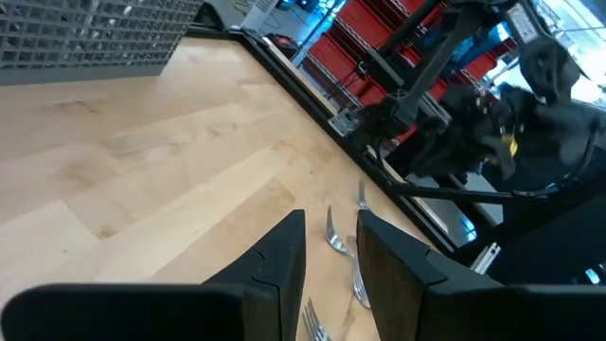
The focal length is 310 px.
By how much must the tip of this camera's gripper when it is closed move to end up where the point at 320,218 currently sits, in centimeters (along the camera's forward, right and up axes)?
(35.9, 1.2, -4.9)

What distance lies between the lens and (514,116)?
43.2 centimetres

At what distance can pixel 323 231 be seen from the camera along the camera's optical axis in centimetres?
45.3

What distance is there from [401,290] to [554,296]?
0.04 m

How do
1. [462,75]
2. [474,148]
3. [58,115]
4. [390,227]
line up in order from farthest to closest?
[462,75]
[474,148]
[58,115]
[390,227]

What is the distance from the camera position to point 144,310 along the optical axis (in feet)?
0.12

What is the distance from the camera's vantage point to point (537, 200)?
0.62 meters

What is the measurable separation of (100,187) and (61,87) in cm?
12.6

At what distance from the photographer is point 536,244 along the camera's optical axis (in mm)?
641

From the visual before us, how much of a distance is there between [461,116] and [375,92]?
1901 millimetres

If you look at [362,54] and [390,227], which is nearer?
[390,227]

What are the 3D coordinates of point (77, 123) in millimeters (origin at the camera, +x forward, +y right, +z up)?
(295, -222, 49)

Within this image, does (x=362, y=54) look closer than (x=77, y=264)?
No

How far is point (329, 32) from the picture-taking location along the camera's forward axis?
7.797 ft

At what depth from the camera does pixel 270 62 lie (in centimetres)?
70.7

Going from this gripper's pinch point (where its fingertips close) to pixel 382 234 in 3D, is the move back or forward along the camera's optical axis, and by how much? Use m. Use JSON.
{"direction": "back", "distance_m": 0.024}

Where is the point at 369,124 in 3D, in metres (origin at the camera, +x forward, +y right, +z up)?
(0.681, 0.142, 0.109)

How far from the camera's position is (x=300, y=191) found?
0.48 meters

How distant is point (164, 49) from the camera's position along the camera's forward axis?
394 millimetres

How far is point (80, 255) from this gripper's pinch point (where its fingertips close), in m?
0.22

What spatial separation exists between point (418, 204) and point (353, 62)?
6.144ft

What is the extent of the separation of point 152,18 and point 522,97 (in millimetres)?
492

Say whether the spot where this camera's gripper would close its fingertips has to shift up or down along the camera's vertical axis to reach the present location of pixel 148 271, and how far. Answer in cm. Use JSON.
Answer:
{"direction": "down", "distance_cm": 6.2}

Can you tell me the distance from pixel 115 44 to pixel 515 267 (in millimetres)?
822

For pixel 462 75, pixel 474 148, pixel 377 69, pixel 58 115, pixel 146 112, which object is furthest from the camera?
pixel 462 75

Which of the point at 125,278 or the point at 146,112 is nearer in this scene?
the point at 125,278

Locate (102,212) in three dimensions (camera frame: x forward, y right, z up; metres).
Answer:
(0.258, -0.172, -0.033)
